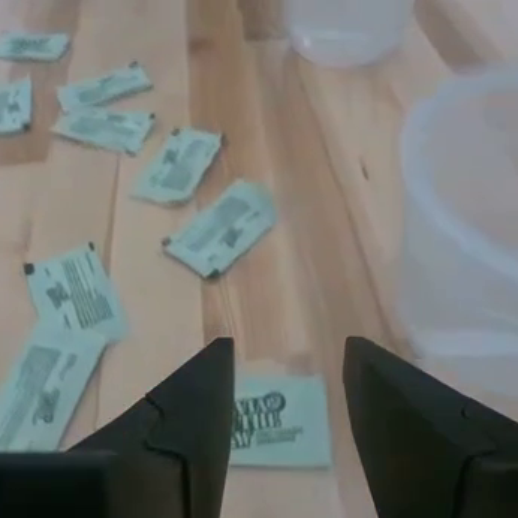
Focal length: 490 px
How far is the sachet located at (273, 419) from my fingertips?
Approximately 0.086m.

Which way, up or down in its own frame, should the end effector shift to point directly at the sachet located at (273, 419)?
Down.

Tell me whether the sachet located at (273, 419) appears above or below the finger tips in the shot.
Below.

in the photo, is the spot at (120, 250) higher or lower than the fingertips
Higher.

